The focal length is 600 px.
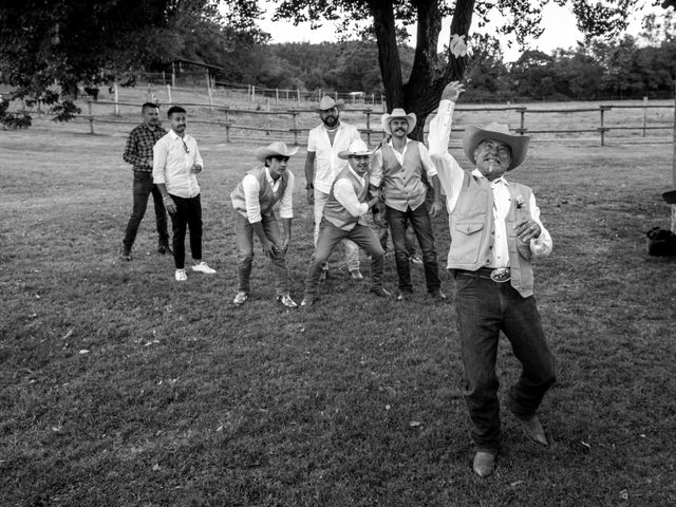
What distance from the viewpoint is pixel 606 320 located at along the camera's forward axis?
6195 millimetres

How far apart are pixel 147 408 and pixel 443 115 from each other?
3041 mm

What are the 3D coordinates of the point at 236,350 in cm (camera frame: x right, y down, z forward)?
(-95, 90, 556)

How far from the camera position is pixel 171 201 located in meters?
7.29

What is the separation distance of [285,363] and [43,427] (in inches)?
76.9

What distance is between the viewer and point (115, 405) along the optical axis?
457 centimetres

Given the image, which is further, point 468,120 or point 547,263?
point 468,120

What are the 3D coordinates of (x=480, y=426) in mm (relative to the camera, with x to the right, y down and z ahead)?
(871, 1059, 3652)

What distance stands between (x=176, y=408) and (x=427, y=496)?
206cm

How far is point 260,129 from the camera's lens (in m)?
26.7

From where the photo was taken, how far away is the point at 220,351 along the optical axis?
554 centimetres

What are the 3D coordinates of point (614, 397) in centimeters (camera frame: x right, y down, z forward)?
(212, 111, 458)

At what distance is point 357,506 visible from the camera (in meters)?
3.43

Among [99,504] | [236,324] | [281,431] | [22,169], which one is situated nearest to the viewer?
[99,504]

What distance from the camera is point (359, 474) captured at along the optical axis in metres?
3.71

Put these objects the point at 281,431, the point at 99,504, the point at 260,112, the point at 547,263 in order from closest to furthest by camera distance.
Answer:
1. the point at 99,504
2. the point at 281,431
3. the point at 547,263
4. the point at 260,112

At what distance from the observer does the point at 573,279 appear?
7.54 metres

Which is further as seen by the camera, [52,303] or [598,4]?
[598,4]

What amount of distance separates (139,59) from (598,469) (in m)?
4.07

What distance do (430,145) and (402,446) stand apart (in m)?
2.01

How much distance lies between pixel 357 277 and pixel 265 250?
1.66 meters

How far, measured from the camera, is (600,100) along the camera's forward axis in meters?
63.3

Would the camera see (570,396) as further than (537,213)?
Yes
